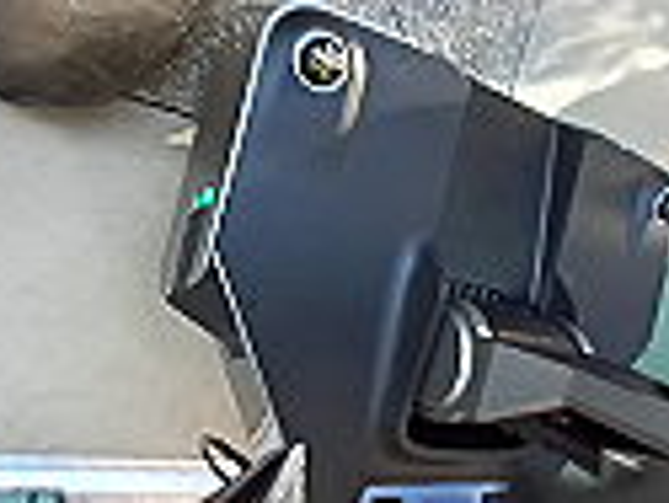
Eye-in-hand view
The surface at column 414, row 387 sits 46.2 cm from the camera.
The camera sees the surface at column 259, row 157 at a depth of 42.8 cm.
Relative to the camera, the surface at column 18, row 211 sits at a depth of 67.4 cm.
